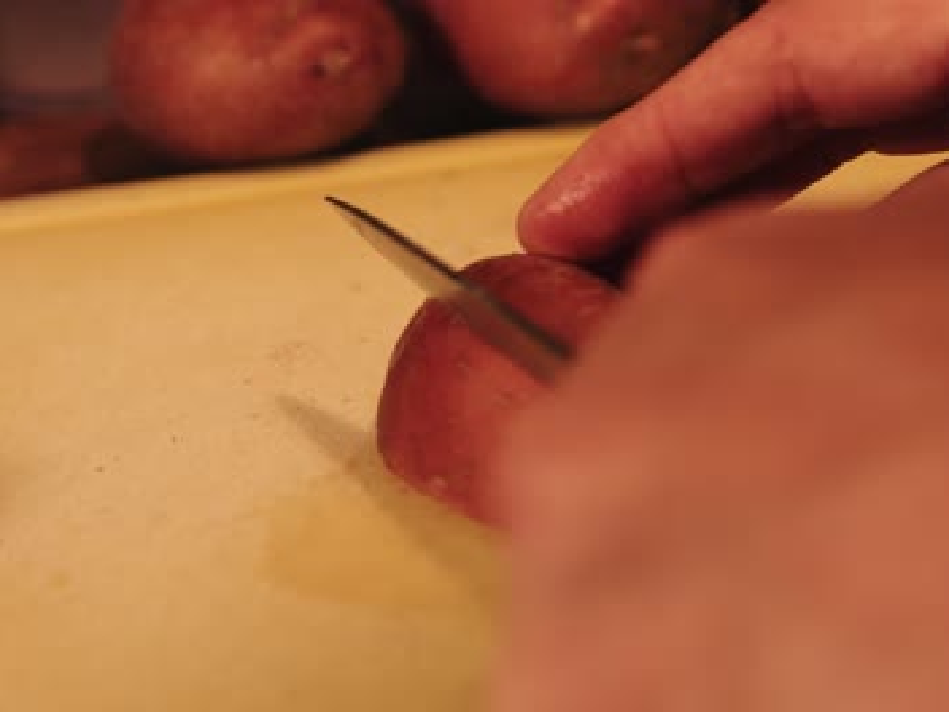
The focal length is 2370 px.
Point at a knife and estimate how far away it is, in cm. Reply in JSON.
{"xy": [462, 298], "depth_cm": 46.3}
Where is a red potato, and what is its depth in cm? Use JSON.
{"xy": [475, 378], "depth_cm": 48.0}
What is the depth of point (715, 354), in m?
0.283
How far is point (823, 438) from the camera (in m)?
0.276
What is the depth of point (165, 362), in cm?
55.0
